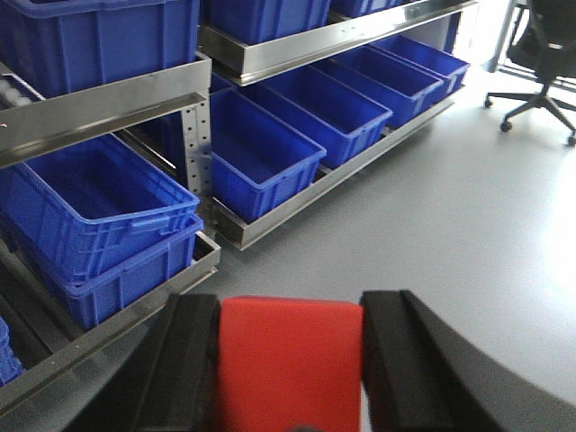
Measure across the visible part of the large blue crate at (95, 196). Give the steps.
Real size ≈ 33.0 cm
Edge pixels: (26, 235), (153, 165)
Size in the image = √((153 − 26)² + (235 − 165)²) = 145 px
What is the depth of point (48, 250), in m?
0.952
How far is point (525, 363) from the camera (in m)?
1.283
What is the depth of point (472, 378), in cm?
7.5
